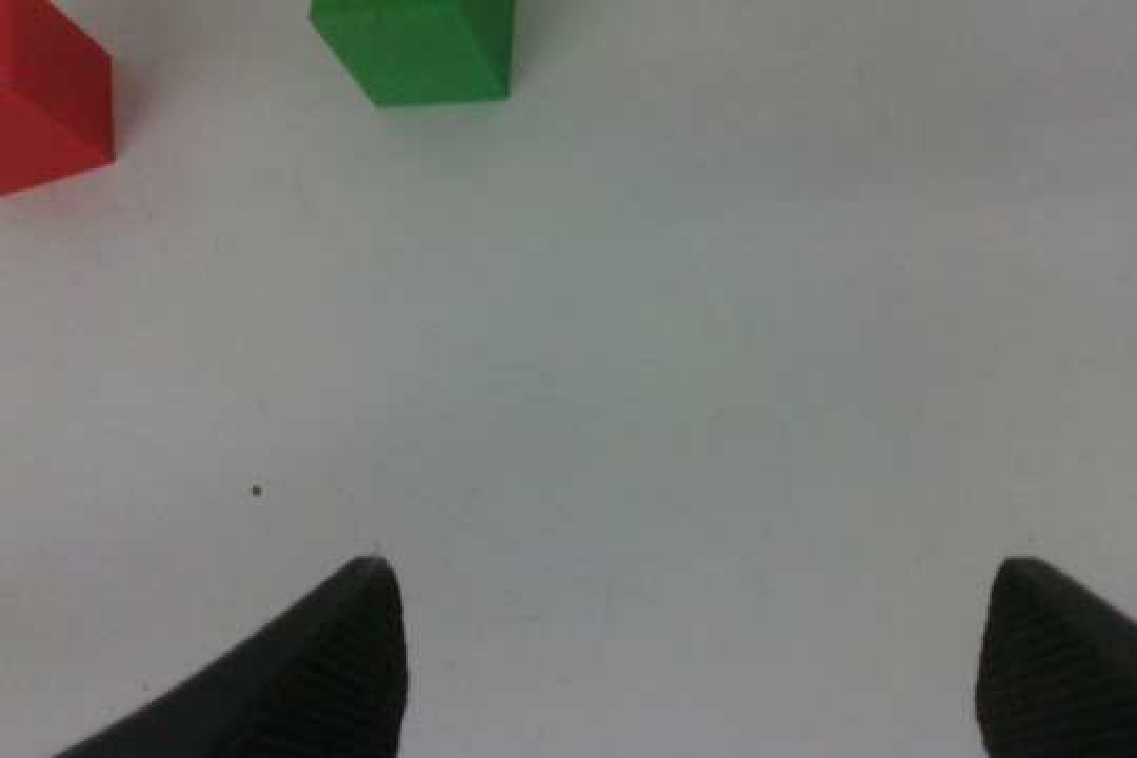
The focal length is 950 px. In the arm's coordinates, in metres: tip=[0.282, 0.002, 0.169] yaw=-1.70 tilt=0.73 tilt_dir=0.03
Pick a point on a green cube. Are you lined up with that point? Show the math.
Green cube: at (413, 49)
Spot straight below the gripper: (743, 706)
Gap right in the image ≈ -0.101 m
Gap up in the image ≈ 0.208 m
Image right, in the arm's axes = (cos(yaw), sin(yaw)) = (cos(-1.70), sin(-1.70)) = (-0.129, -0.992)
Image up, in the arm's axes = (-sin(yaw), cos(yaw)) = (0.992, -0.129)
Move = gap right · image right + gap up · image up = -0.101 · (-0.129, -0.992) + 0.208 · (0.992, -0.129) = (0.219, 0.073) m
Goal = tip + move = (0.282, 0.002) + (0.219, 0.073) = (0.501, 0.075) m
Length of the move = √(0.219² + 0.073²) = 0.231 m
Lined up (within 0.02 m)? 0.231 ≥ 0.02, so no
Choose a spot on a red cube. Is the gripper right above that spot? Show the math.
Red cube: at (34, 95)
Spot straight below the gripper: (743, 706)
Gap right in the image ≈ -0.235 m
Gap up in the image ≈ 0.198 m
Image right, in the arm's axes = (cos(yaw), sin(yaw)) = (cos(-1.70), sin(-1.70)) = (-0.129, -0.992)
Image up, in the arm's axes = (-sin(yaw), cos(yaw)) = (0.992, -0.129)
Move = gap right · image right + gap up · image up = -0.235 · (-0.129, -0.992) + 0.198 · (0.992, -0.129) = (0.227, 0.208) m
Goal = tip + move = (0.282, 0.002) + (0.227, 0.208) = (0.509, 0.210) m
Length of the move = √(0.227² + 0.208²) = 0.308 m
Lined up (within 0.02 m)? 0.308 ≥ 0.02, so no
